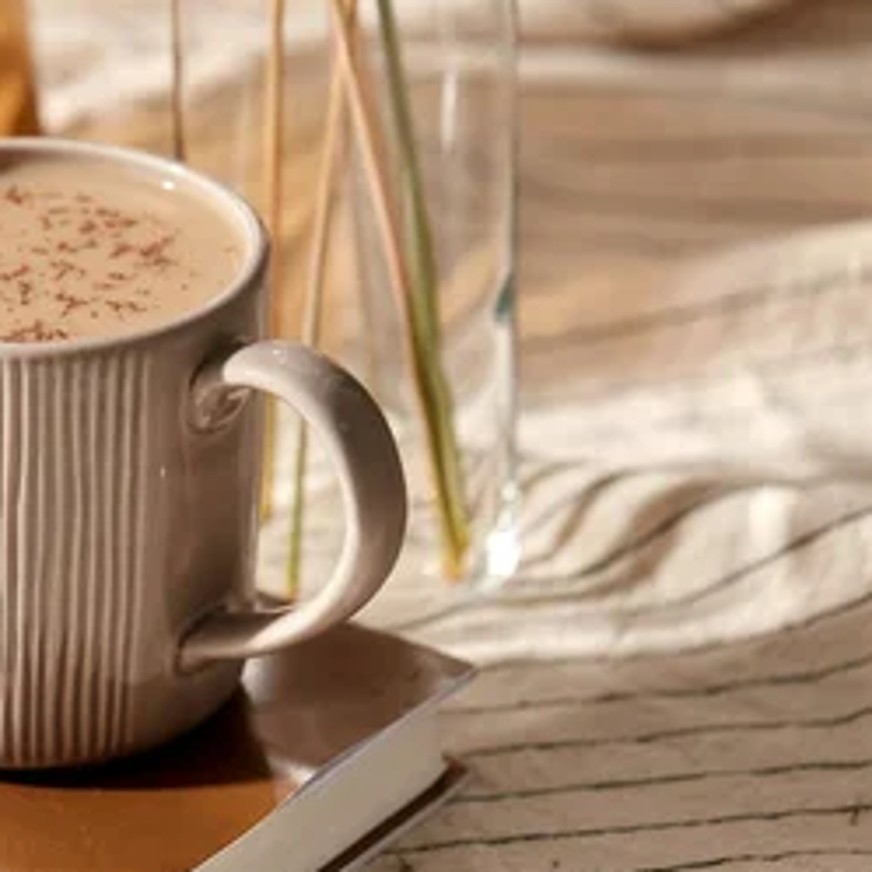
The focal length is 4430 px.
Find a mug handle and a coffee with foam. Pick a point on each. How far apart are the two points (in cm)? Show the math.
Mug handle: pixel (355, 471), depth ≈ 74.7 cm
Coffee with foam: pixel (43, 257), depth ≈ 77.8 cm
Offset across the image ≈ 6.3 cm
Depth offset = 77.8 - 74.7 = 3.1 cm
Straight-line distance = sqrt(offset across the image^2 + depth offset^2) = sqrt(6.3^2 + 3.1^2) = 7.0 cm
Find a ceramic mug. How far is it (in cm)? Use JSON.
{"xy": [50, 492], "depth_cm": 75.6}
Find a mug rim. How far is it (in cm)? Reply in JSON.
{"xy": [22, 148], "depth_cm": 81.0}
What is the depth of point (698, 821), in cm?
81.0
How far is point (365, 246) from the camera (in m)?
0.887
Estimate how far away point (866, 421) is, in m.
0.954
